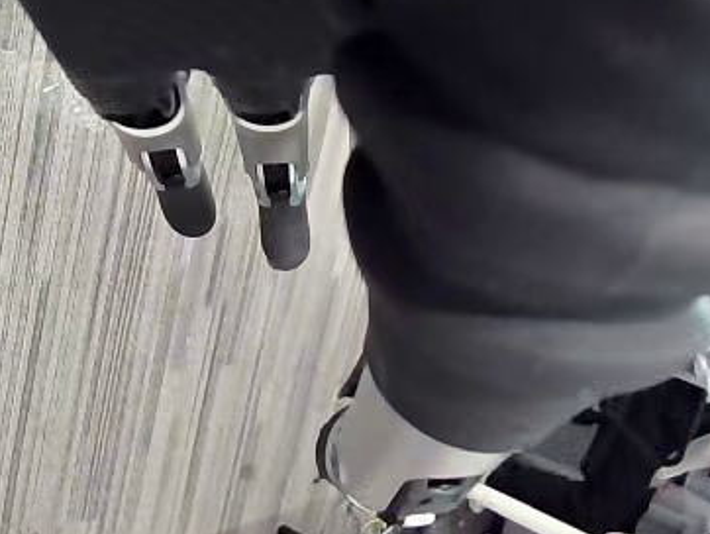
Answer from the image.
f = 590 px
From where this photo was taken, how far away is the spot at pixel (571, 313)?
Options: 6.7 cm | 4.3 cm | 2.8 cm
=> 6.7 cm
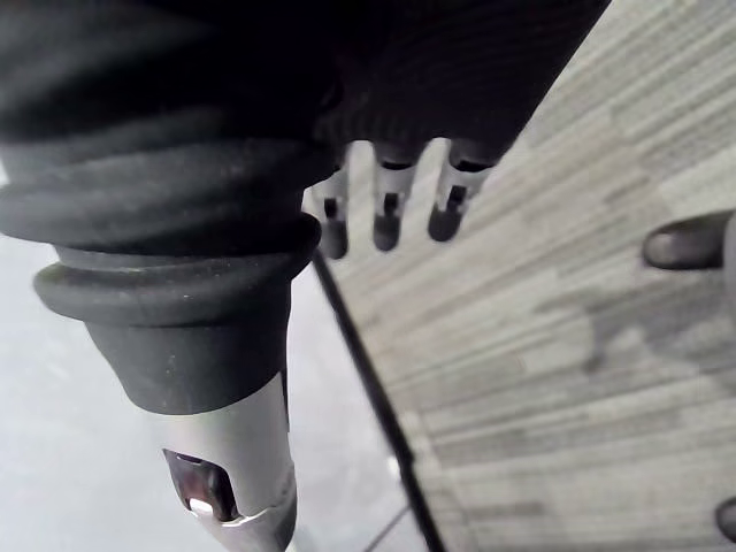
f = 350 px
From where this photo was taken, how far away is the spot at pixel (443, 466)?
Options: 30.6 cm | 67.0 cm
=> 67.0 cm
